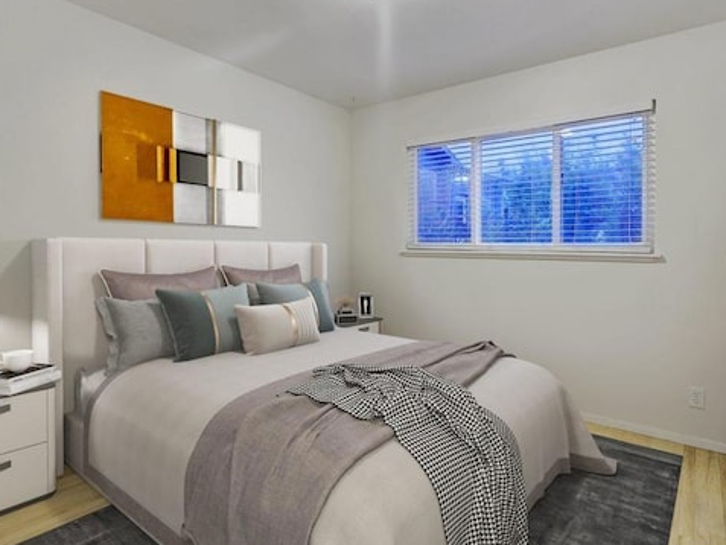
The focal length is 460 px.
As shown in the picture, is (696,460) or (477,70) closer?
(696,460)

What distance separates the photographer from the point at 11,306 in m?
2.43

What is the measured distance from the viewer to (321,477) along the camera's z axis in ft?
4.37

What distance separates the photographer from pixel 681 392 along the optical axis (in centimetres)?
288

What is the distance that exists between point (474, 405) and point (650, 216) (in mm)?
2067

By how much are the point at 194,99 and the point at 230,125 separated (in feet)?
1.03

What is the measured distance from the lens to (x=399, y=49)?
3.06 meters

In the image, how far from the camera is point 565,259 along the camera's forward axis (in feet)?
10.7

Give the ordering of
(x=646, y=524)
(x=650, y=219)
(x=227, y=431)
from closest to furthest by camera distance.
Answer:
(x=227, y=431) → (x=646, y=524) → (x=650, y=219)

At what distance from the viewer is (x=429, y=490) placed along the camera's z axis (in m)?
1.41

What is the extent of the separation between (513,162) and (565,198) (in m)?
0.50

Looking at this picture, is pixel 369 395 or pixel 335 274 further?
pixel 335 274

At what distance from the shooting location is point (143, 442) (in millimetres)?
1926

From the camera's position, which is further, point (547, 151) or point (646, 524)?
point (547, 151)

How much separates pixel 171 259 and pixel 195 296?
1.73 ft

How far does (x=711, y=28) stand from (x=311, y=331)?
301 centimetres

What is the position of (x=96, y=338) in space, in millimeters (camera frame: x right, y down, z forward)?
(-1497, 369, 2608)

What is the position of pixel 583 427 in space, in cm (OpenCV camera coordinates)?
(118, 82, 246)

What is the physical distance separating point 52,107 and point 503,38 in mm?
2705

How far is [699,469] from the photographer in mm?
2534

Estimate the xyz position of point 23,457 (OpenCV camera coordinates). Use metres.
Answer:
(-1.55, 0.84, 2.15)

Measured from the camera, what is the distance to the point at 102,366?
2618mm

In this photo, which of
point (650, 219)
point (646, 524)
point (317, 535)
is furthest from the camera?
point (650, 219)
